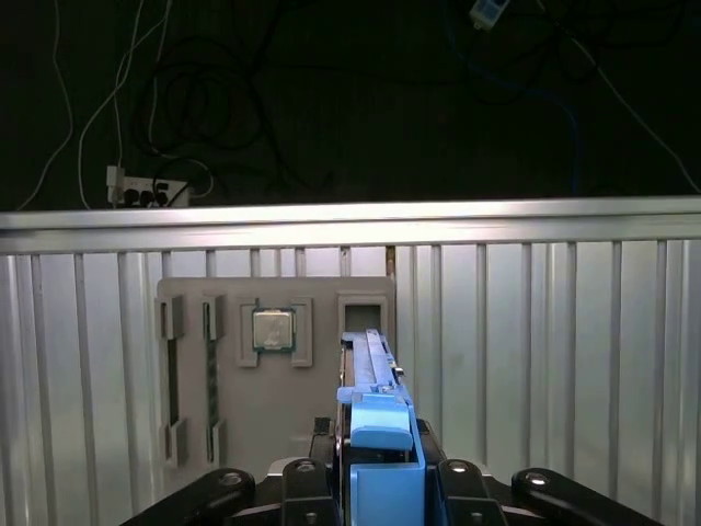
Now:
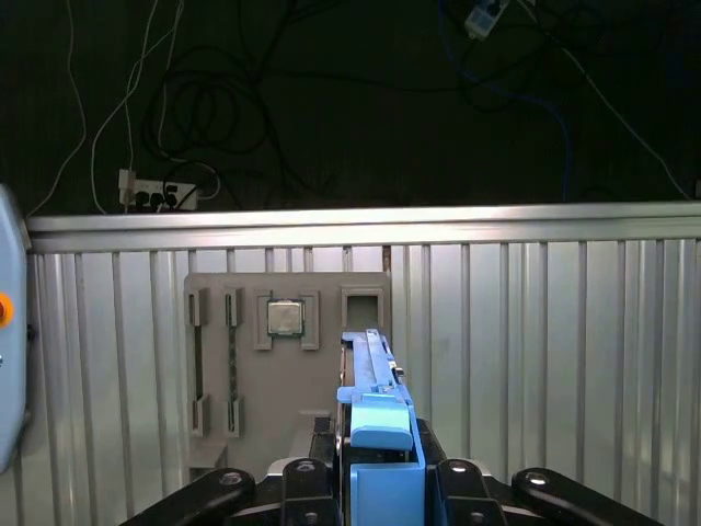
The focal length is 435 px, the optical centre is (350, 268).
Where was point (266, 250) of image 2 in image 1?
[252, 251]
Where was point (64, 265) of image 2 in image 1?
[18, 268]
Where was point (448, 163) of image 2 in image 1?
[452, 160]
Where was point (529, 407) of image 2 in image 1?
[554, 431]
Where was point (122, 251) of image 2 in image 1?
[86, 252]
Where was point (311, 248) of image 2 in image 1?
[304, 249]
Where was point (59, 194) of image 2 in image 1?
[45, 193]
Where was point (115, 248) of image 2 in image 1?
[79, 248]
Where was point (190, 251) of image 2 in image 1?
[163, 252]
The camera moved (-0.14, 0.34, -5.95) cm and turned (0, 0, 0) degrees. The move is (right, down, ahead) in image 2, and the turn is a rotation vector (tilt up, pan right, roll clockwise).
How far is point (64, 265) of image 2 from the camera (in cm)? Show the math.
In image 1: (18, 268)
Lens distortion: small
Without the rotation = (18, 268) rotated by (0, 0, 0) degrees = (18, 268)
Parallax in x = 18 - 64 = -46 px
Pixels from centre = 18 - 350 = -332 px
Depth = (focal length * move right - pixels from centre * move ahead) / parallax = (435 * (-0.14) - (-332) * (-5.95)) / (-46) = (-60.9 - 1975.4) / (-46) = -2036.3 / (-46) = 44.3 cm
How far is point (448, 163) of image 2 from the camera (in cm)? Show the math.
In image 1: (452, 160)
Lens distortion: small
Without the rotation = (452, 160) rotated by (0, 0, 0) degrees = (452, 160)
Parallax in x = 452 - 448 = 4 px, too small to triangulate
Depth by eye ≈ 127.0 cm
